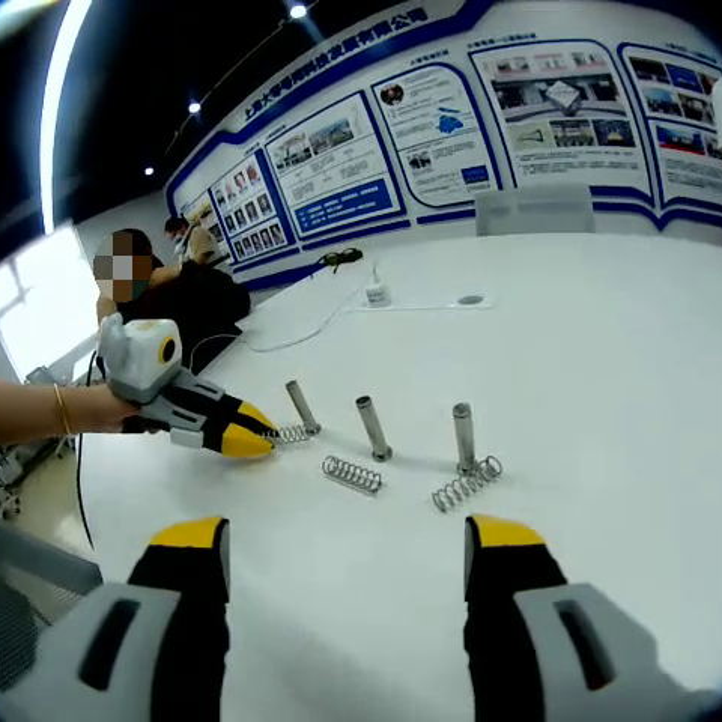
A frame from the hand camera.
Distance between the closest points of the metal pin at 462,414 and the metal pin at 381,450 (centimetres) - 6 centimeters
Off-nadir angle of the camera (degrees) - 64°
